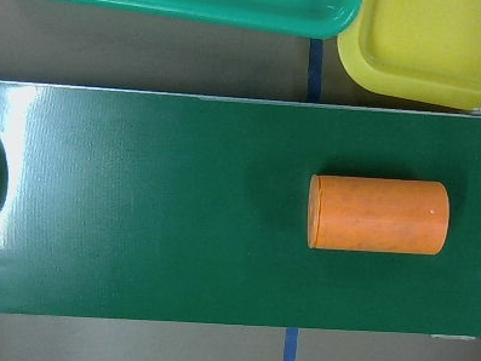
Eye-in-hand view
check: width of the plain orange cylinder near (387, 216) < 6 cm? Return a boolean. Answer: true
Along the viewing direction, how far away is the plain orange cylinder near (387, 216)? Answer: Maybe 33.6 cm.
